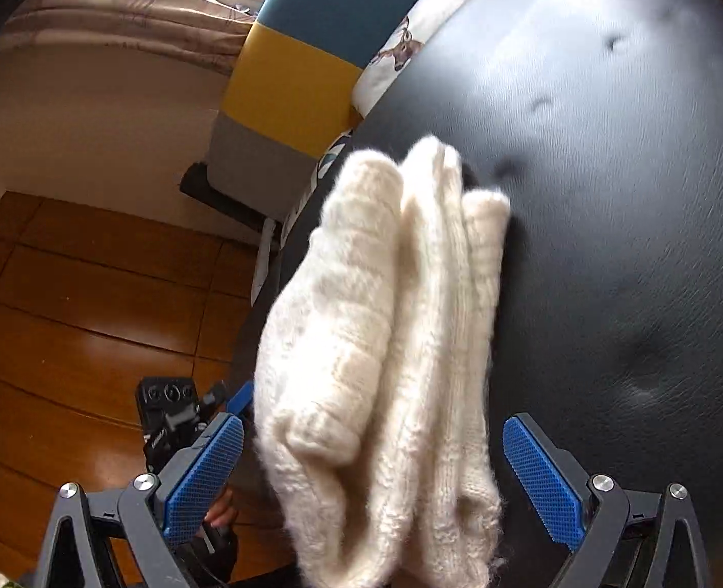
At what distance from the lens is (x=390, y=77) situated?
0.640 m

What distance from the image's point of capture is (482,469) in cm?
12.9

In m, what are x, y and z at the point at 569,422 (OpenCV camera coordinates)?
(0.095, 0.057, 0.112)

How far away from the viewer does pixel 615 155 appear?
116 mm

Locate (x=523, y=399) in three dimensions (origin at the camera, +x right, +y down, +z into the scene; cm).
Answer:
(8.2, 5.2, 13.8)

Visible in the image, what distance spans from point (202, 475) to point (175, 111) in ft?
4.856

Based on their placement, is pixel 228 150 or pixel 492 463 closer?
pixel 492 463

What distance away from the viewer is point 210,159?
110.8 cm

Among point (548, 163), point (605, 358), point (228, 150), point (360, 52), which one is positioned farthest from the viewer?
point (228, 150)

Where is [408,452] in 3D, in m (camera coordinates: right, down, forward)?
(0.019, 0.063, 0.113)

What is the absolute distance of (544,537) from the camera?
9.7 centimetres

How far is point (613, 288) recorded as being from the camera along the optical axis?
4.36 inches

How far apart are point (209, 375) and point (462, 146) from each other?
1.431 meters

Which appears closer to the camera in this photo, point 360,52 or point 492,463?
point 492,463

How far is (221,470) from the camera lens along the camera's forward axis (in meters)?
0.087

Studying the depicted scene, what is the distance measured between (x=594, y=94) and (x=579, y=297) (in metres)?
0.137

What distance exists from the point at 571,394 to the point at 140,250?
1803mm

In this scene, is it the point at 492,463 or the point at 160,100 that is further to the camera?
the point at 160,100

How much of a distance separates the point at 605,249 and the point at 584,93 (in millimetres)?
115

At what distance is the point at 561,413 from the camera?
11.7 centimetres

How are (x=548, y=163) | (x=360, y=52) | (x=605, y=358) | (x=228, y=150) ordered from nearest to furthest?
(x=605, y=358) → (x=548, y=163) → (x=360, y=52) → (x=228, y=150)

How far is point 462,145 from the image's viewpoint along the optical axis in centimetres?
22.9

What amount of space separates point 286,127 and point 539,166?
102.1cm
